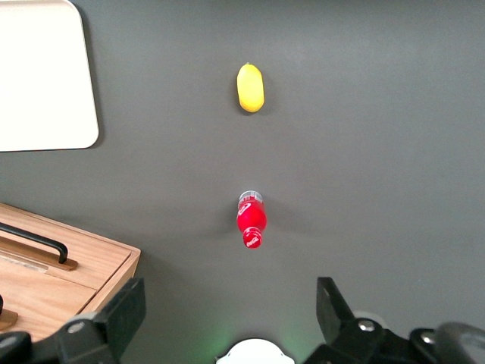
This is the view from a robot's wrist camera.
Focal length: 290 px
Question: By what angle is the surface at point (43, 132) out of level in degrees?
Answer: 0

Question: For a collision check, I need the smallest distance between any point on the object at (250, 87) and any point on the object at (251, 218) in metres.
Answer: 0.156

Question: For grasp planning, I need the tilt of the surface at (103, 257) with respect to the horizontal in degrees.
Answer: 88

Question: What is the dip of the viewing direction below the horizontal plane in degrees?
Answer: 78

